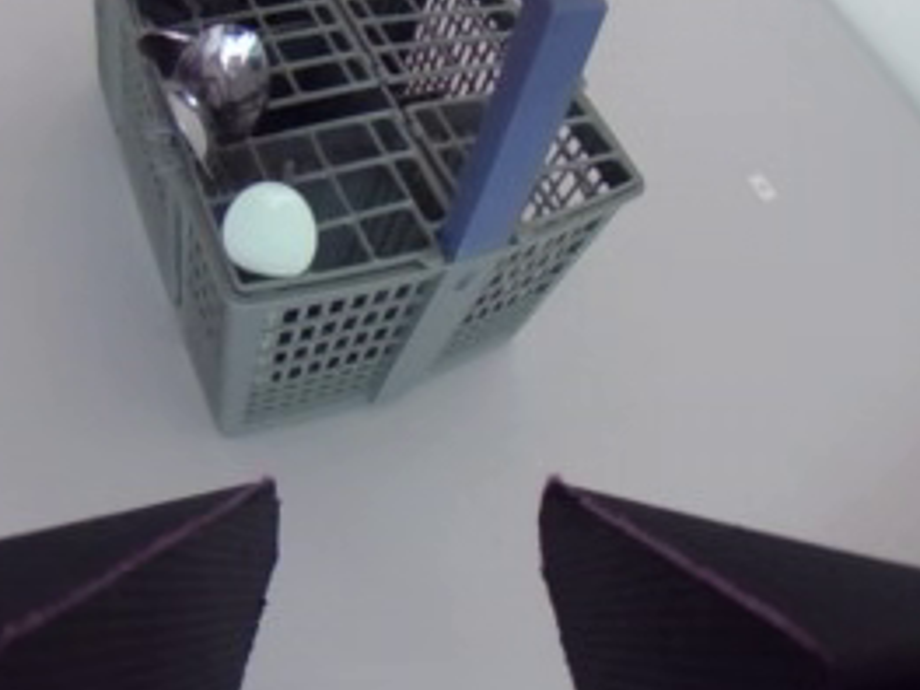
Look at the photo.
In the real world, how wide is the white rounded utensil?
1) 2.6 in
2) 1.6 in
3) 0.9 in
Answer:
3) 0.9 in
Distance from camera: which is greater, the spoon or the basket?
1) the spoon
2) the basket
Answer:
2) the basket
